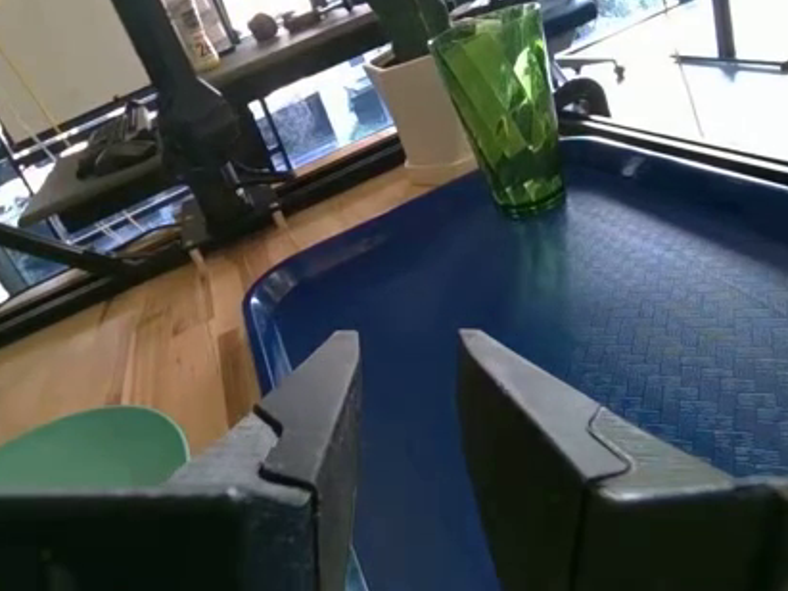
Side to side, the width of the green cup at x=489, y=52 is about 7.4 centimetres.
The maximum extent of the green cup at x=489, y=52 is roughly 16.7 centimetres.
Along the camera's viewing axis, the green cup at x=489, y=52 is 47.9 centimetres out.
